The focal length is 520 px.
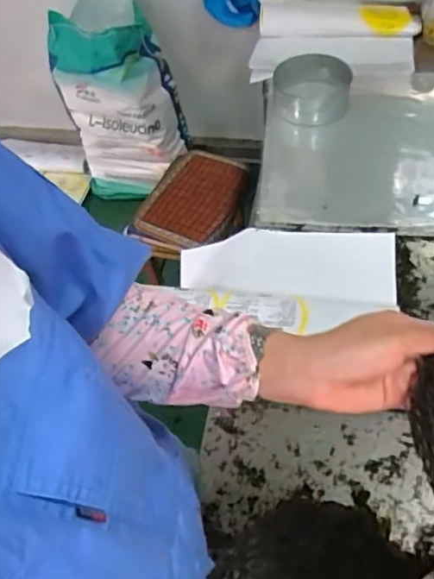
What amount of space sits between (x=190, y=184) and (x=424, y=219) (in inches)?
27.45

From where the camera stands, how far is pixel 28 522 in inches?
9.28

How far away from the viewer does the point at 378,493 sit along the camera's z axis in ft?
2.626

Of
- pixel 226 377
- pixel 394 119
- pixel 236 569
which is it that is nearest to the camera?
pixel 226 377

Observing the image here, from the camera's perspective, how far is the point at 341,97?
139.3 cm

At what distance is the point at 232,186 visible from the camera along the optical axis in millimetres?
1502

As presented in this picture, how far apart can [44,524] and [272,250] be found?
0.918 meters

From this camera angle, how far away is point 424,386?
39.5 cm

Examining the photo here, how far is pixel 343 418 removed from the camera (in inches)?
34.26

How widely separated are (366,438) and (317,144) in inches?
33.28

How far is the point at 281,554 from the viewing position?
0.576 meters

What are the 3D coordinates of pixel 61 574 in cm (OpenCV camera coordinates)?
(-6.9, 12.6, 24.5)

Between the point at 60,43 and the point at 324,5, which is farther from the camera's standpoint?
the point at 60,43

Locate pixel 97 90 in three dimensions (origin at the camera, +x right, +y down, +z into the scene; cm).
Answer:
(-41.5, -69.9, 176.9)

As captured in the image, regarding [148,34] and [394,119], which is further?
[148,34]

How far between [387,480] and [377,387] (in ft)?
1.585

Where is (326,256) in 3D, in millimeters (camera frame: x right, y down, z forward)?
(229, -71, 1073)

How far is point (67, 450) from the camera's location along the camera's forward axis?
0.272 m

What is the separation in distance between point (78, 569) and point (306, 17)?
67.15 inches

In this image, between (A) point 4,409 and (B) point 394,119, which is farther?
(B) point 394,119

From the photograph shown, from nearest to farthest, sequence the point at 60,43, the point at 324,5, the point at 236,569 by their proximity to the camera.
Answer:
the point at 236,569
the point at 324,5
the point at 60,43

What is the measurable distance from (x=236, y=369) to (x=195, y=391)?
4.4cm

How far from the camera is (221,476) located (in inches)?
32.83
